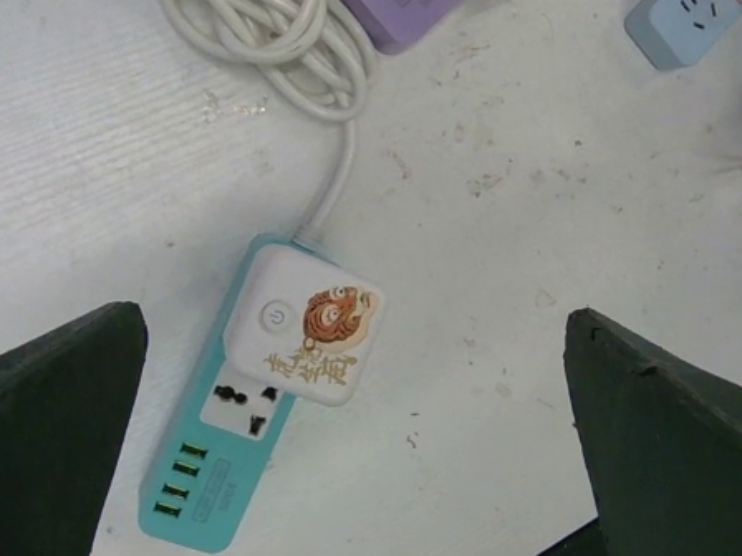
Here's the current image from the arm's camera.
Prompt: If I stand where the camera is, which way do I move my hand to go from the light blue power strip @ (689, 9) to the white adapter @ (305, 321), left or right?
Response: left

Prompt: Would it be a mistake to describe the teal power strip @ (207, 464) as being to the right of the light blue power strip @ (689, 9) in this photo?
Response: yes

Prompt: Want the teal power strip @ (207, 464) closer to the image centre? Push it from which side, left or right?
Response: left

